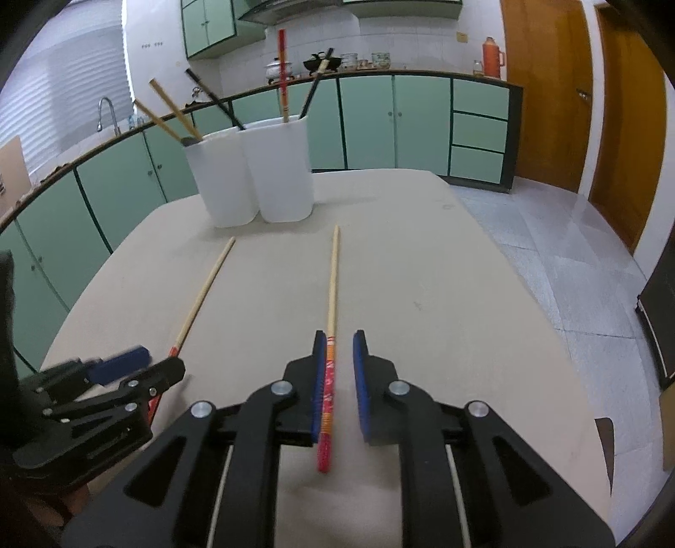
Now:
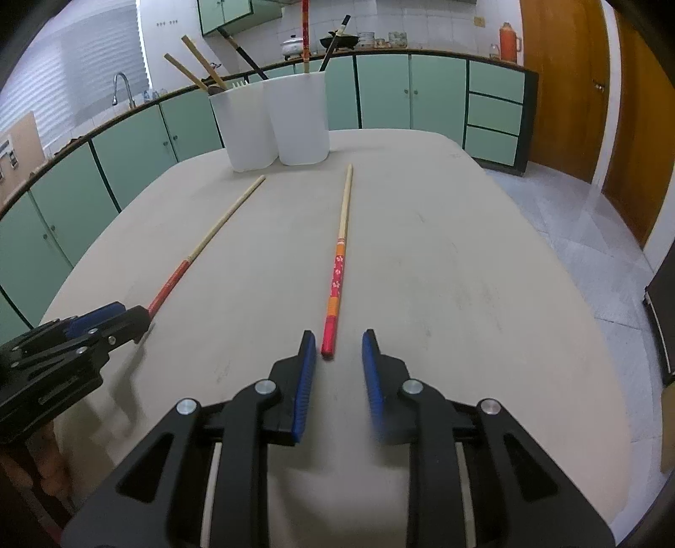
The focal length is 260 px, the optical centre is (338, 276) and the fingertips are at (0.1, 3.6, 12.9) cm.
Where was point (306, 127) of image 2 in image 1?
[288, 180]
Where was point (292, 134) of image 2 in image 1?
[272, 190]
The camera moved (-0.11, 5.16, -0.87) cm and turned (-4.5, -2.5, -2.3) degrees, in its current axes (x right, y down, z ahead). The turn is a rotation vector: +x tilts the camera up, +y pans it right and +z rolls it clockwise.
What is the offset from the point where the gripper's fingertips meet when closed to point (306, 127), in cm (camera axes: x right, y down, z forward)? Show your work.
Same point in image 1: (288, 180)
Lens distortion: too large to triangulate
Depth by eye ≈ 27.5 cm
Right of the camera ≈ -3.9 cm
Down from the camera ≈ -18.1 cm
From the fingertips = (right, down, depth) − fingertips = (-3.9, -18.1, 27.5) − (0.1, 3.6, 12.9) = (-4.0, -21.7, 14.6) cm
Between the fingers? no
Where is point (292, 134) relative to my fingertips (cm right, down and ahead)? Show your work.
Same point in image 1: (272, 190)
Lens distortion: too large to triangulate
Depth by eye ≈ 28.3 cm
Right of the camera ≈ -5.8 cm
Down from the camera ≈ -17.5 cm
From the fingertips = (right, down, depth) − fingertips = (-5.8, -17.5, 28.3) − (0.1, 3.6, 12.9) = (-5.9, -21.1, 15.4) cm
Between the fingers? no
